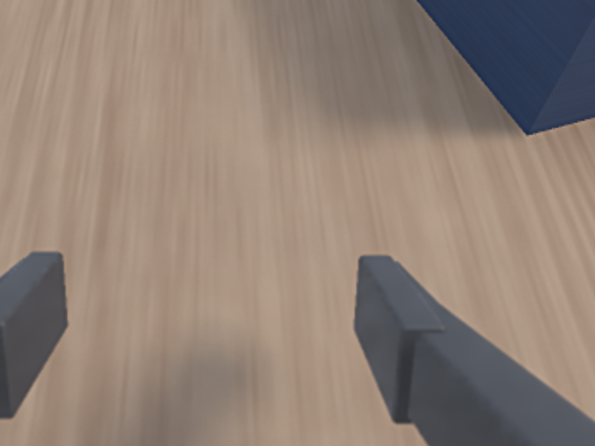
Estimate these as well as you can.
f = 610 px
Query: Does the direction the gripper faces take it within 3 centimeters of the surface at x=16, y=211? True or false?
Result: false
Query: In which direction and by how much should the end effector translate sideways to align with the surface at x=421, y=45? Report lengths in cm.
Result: right: 7.9
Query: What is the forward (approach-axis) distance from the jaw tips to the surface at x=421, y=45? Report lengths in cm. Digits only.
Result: 12.1
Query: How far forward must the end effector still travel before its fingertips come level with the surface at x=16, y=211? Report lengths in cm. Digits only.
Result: 5.9
